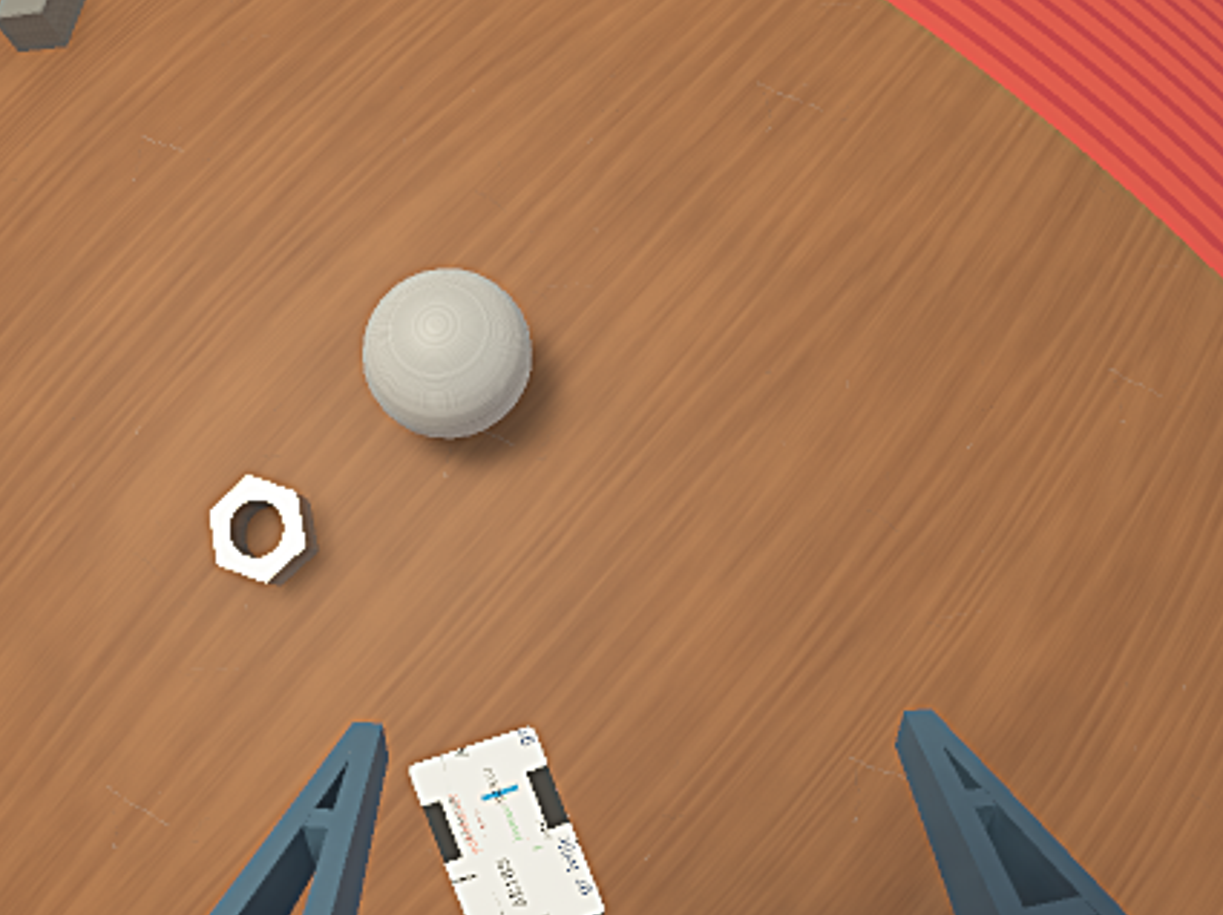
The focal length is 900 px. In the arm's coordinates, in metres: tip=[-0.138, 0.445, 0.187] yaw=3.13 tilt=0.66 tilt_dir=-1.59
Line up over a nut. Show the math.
Nut: at (237, 525)
Where the gripper would land if lowered straight down: (596, 679)
Offset right in the picture ≈ -0.149 m
Offset up in the picture ≈ 0.059 m
Picture right, in the arm's axes = (cos(yaw), sin(yaw)) = (cos(3.13), sin(3.13)) = (-1.000, 0.012)
Picture up, in the arm's axes = (-sin(yaw), cos(yaw)) = (-0.012, -1.000)
Move = offset right * picture right + offset up * picture up = -0.149 * (-1.000, 0.012) + 0.059 * (-0.012, -1.000) = (0.148, -0.061) m
Goal = tip + move = (-0.138, 0.445) + (0.148, -0.061) = (0.010, 0.384) m
Distance to move = sqrt(0.148^2 + (-0.061)^2) = 0.160 m
Lined up already (within 0.02 m)? 0.160 >= 0.02, so no
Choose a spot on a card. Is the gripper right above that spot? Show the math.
Card: at (507, 841)
Where the gripper would land if lowered straight down: (596, 679)
Offset right in the picture ≈ -0.036 m
Offset up in the picture ≈ -0.067 m
Picture right, in the arm's axes = (cos(yaw), sin(yaw)) = (cos(3.13), sin(3.13)) = (-1.000, 0.012)
Picture up, in the arm's axes = (-sin(yaw), cos(yaw)) = (-0.012, -1.000)
Move = offset right * picture right + offset up * picture up = -0.036 * (-1.000, 0.012) + (-0.067) * (-0.012, -1.000) = (0.037, 0.067) m
Goal = tip + move = (-0.138, 0.445) + (0.037, 0.067) = (-0.101, 0.512) m
Distance to move = sqrt(0.037^2 + 0.067^2) = 0.077 m
Lined up (within 0.02 m)? 0.077 >= 0.02, so no
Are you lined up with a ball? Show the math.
Ball: at (447, 352)
Where the gripper would land if lowered straight down: (596, 679)
Offset right in the picture ≈ -0.054 m
Offset up in the picture ≈ 0.116 m
Picture right, in the arm's axes = (cos(yaw), sin(yaw)) = (cos(3.13), sin(3.13)) = (-1.000, 0.012)
Picture up, in the arm's axes = (-sin(yaw), cos(yaw)) = (-0.012, -1.000)
Move = offset right * picture right + offset up * picture up = -0.054 * (-1.000, 0.012) + 0.116 * (-0.012, -1.000) = (0.053, -0.117) m
Goal = tip + move = (-0.138, 0.445) + (0.053, -0.117) = (-0.085, 0.328) m
Distance to move = sqrt(0.053^2 + (-0.117)^2) = 0.128 m
Lined up (within 0.02 m)? 0.128 >= 0.02, so no
